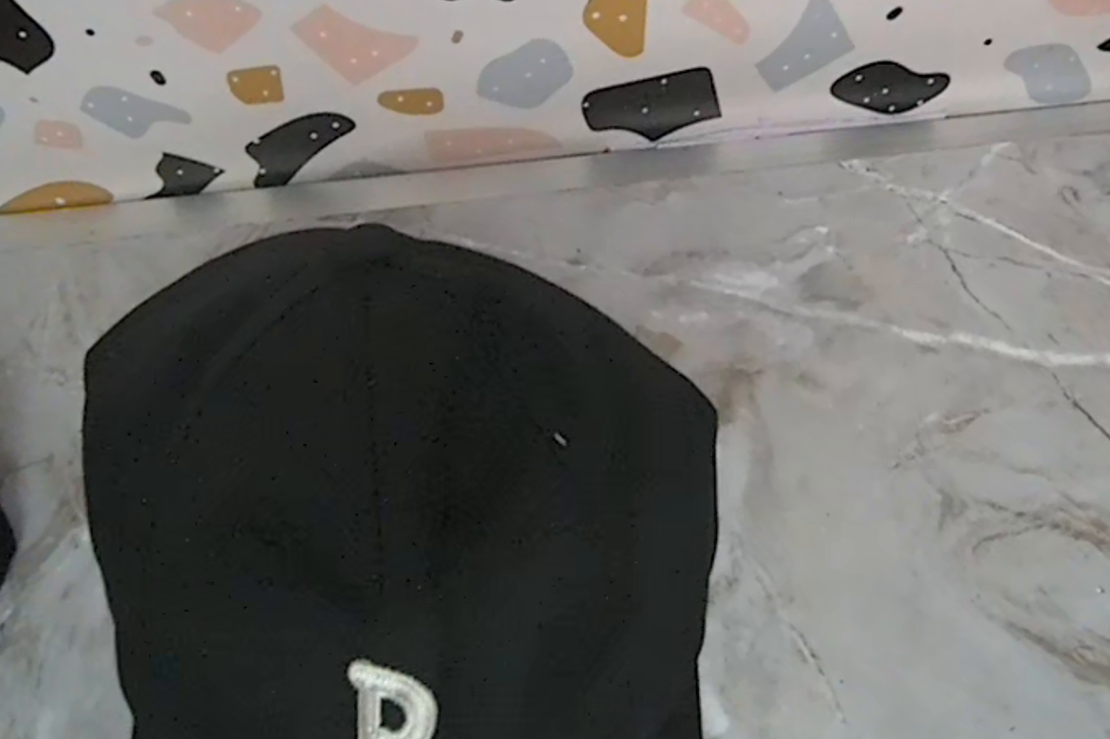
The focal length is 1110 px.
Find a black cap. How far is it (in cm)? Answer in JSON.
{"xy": [395, 463], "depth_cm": 27.4}
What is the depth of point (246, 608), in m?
0.281
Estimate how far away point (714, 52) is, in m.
0.437
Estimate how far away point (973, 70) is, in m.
0.455
